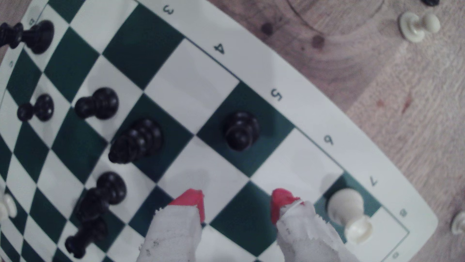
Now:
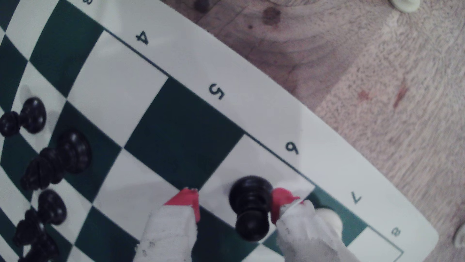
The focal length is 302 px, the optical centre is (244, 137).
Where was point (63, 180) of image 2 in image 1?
[130, 162]
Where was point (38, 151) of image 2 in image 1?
[104, 137]
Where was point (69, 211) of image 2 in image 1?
[129, 192]
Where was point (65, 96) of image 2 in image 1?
[142, 89]
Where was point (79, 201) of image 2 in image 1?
[143, 181]
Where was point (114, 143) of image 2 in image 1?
[187, 130]
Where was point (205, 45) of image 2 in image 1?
[269, 59]
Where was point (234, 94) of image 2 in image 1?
[289, 98]
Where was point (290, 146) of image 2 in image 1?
[327, 138]
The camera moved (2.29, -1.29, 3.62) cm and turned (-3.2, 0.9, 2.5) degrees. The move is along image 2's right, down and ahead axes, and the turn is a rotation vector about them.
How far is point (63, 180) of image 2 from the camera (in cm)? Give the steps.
Same point in image 1: (130, 162)
Lens distortion: too large to triangulate
Depth by eye ≈ 12.1 cm
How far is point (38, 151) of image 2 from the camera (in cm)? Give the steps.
Same point in image 1: (104, 137)
Lens distortion: too large to triangulate
Depth by eye ≈ 11.7 cm
